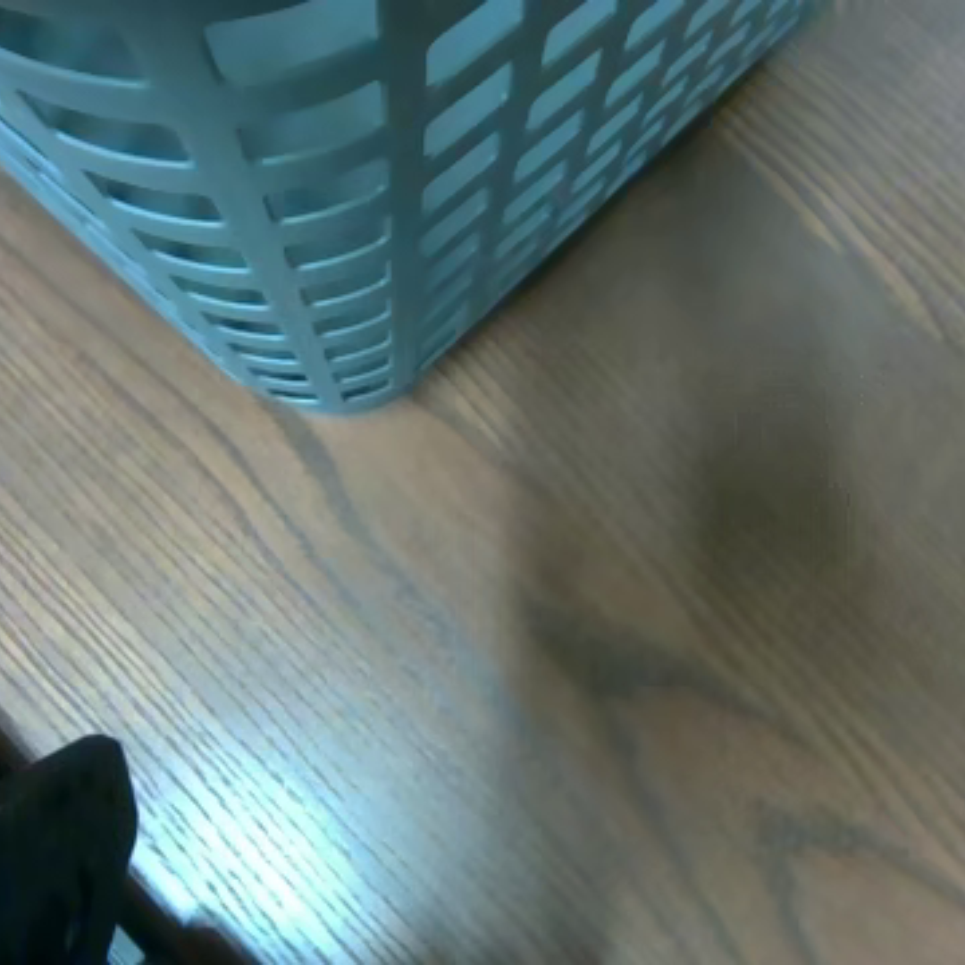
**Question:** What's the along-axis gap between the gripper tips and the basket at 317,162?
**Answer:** 107 millimeters

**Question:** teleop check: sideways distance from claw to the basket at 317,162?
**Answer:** 44 millimeters to the left

